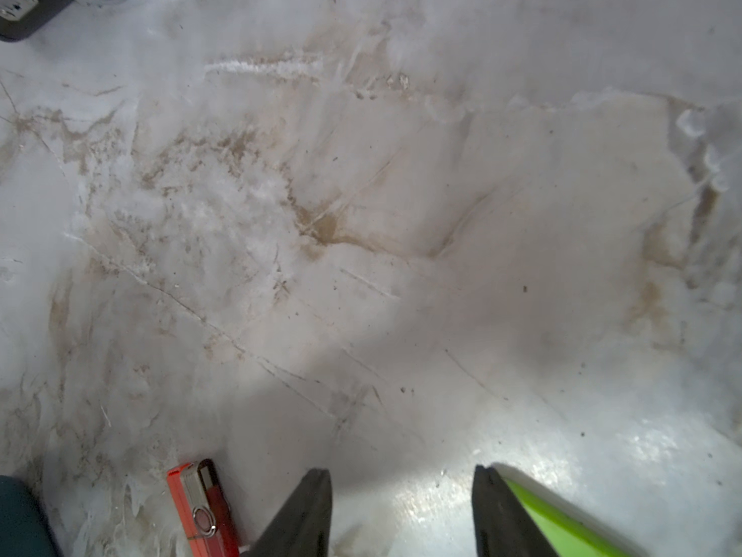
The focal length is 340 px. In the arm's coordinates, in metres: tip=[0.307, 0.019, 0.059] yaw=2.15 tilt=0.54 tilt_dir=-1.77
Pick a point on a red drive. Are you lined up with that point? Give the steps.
Red drive: pixel (200, 503)
Where the gripper would land: (452, 414)
Offset right in the picture ≈ -0.140 m
Offset up in the picture ≈ -0.068 m
Picture right, in the arm's axes = (cos(yaw), sin(yaw)) = (cos(2.15), sin(2.15)) = (-0.547, 0.837)
Picture up, in the arm's axes = (-sin(yaw), cos(yaw)) = (-0.837, -0.547)
Move = offset right × picture right + offset up × picture up = -0.140 × (-0.547, 0.837) + (-0.068) × (-0.837, -0.547) = (0.133, -0.080) m
Goal = tip + move = (0.307, 0.019) + (0.133, -0.080) = (0.440, -0.061) m
Length of the move = √(0.133² + (-0.080)²) = 0.155 m
Lined up (within 0.02 m)? 0.155 ≥ 0.02, so no
